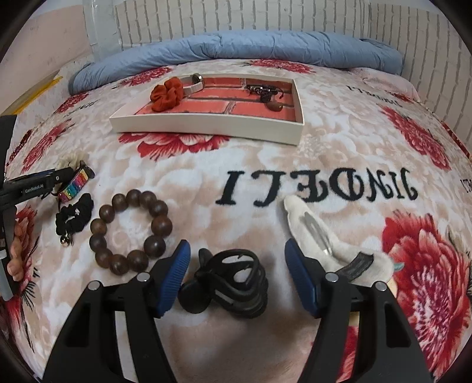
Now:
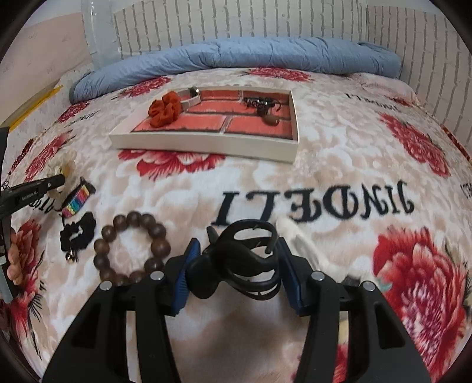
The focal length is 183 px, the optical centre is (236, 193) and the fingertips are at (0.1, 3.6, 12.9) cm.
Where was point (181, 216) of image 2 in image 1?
[184, 195]
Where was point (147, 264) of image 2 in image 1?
[147, 243]
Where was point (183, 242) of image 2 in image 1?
[186, 220]
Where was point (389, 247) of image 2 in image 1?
[396, 229]
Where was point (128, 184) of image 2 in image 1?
[129, 166]
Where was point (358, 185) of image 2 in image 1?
[363, 169]
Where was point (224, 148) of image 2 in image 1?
[228, 129]
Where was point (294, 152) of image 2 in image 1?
[299, 135]
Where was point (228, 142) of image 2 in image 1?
[233, 123]
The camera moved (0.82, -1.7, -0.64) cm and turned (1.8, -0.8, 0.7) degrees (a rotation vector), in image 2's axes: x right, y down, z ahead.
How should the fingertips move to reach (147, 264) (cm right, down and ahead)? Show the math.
Match in image 1: (147, 243)
Lens distortion: too large to triangulate
Depth by eye: about 13.7 cm
Right of the camera: about -7.8 cm
Down from the camera: about 6.3 cm
From the fingertips = (right, down, depth) - fingertips = (-7.8, 6.3, 13.7) - (0.1, 3.6, 12.9) = (-7.9, 2.7, 0.8) cm
Between the fingers? no
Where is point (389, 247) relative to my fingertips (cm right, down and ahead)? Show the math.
Match in image 1: (396, 229)
Lens distortion: too large to triangulate
Depth by eye: about 13.8 cm
Right of the camera: about 16.4 cm
Down from the camera: about 5.8 cm
From the fingertips = (right, down, depth) - fingertips = (16.4, 5.8, 13.8) - (0.1, 3.6, 12.9) = (16.3, 2.2, 0.9) cm
Between the fingers? no
